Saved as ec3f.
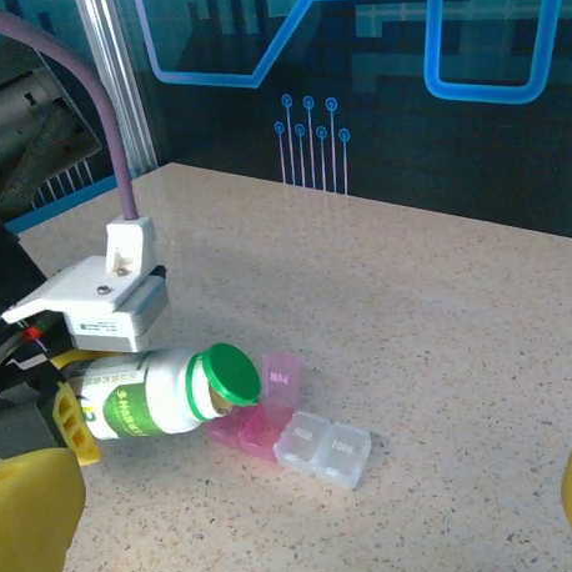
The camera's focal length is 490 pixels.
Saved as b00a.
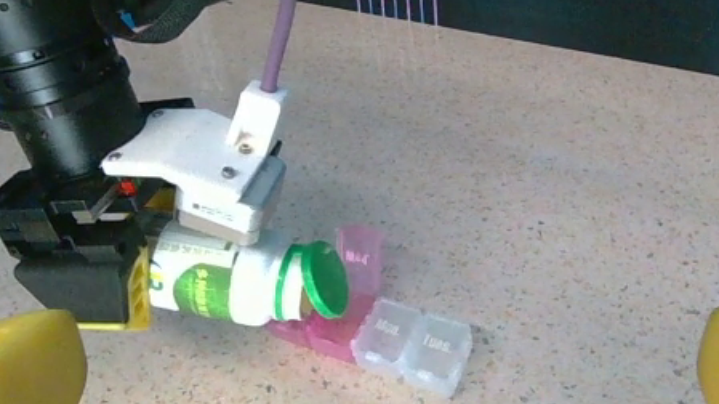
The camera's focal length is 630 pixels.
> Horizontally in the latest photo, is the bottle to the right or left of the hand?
left
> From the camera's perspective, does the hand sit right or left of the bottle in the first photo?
right
